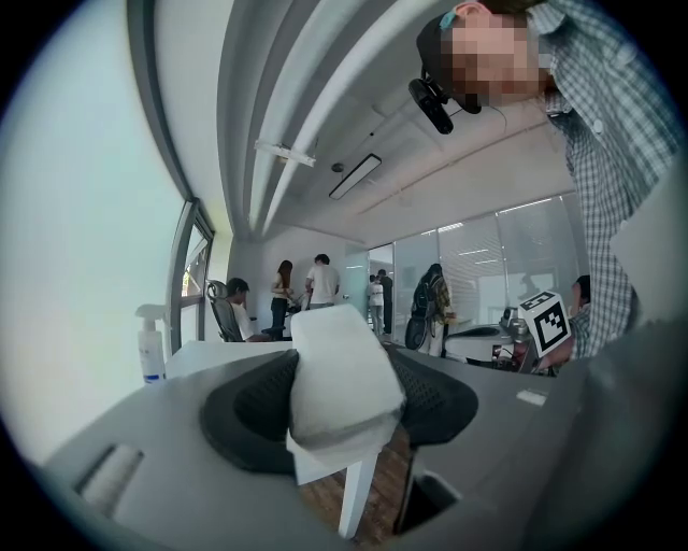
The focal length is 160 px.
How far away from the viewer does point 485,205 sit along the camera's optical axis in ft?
6.65

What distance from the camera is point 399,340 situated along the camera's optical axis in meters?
3.33

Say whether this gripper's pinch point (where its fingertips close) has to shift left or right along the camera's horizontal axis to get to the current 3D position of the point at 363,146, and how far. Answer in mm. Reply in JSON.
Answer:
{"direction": "right", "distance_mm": 321}

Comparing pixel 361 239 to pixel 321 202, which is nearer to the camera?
pixel 321 202

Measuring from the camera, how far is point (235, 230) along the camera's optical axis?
7.704 feet

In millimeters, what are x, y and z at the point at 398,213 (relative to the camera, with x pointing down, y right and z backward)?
(-1413, 1286, -3593)

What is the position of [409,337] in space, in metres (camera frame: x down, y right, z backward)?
(0.846, 0.863, -1.979)

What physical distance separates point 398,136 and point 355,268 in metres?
3.06

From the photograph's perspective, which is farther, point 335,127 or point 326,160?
point 326,160

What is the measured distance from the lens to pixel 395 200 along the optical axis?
12.054ft

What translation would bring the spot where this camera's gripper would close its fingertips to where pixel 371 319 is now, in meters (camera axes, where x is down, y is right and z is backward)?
(1.161, 0.728, -4.076)

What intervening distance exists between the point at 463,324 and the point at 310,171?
3.81m

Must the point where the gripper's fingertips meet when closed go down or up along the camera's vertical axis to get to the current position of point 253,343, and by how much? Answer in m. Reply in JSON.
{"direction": "down", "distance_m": 0.345}

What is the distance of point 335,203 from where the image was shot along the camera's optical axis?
3968 millimetres

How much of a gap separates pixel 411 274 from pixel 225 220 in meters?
3.31

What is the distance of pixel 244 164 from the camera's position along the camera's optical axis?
1028 millimetres

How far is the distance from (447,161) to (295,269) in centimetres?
373.5

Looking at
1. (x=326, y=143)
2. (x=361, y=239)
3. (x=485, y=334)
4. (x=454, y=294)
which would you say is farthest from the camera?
(x=361, y=239)

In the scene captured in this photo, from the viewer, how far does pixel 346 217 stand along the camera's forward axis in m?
4.36

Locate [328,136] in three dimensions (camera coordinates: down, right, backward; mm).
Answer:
(-2041, -227, -1982)

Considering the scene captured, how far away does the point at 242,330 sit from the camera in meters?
1.19

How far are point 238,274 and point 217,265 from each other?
3.379ft

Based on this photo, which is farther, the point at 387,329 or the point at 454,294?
the point at 387,329

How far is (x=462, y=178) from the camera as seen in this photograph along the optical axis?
2292 millimetres

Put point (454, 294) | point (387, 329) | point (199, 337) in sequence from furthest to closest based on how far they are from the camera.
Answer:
point (387, 329) > point (454, 294) > point (199, 337)

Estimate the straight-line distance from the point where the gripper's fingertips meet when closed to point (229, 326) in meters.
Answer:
1.50

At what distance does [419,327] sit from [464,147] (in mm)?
3048
